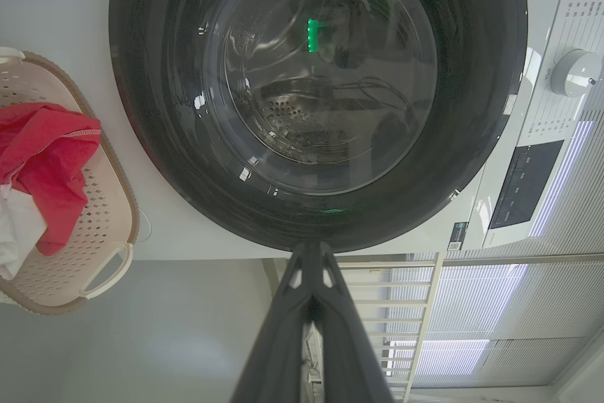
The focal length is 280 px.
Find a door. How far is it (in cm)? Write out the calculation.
Location: (480, 116)
Edges: (131, 126), (504, 126)
Size in the image = 504 − 131 = 373 px
Physical size ≈ 48.7 cm
Distance = focal length × physical size ÷ size in the image = 280 × 48.7 ÷ 373 = 36.6 cm
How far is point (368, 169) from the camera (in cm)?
45.3
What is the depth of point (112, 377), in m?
0.608
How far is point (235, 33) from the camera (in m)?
0.365
